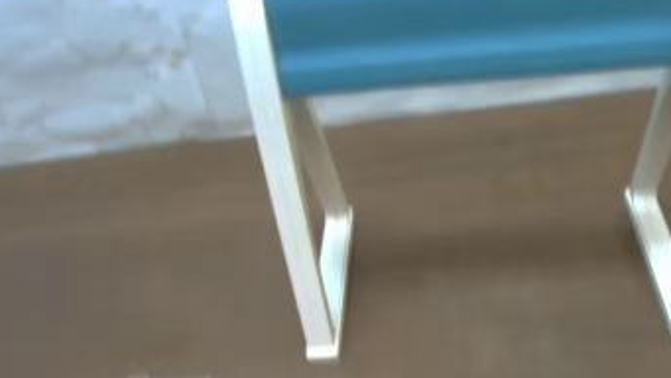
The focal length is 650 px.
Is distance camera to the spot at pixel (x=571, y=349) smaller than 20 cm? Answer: No.
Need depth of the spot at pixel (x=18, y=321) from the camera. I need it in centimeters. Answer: The camera is 61.2 cm from the spot at pixel (x=18, y=321).
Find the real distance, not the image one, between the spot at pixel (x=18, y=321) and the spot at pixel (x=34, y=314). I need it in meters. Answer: roughly 0.014 m
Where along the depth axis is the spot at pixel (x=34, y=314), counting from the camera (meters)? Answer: It's about 0.615 m away.
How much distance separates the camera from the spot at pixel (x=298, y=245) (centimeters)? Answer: Somewhere near 45.7 cm.
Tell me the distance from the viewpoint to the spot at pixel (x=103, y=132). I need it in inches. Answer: Approximately 30.9 in.
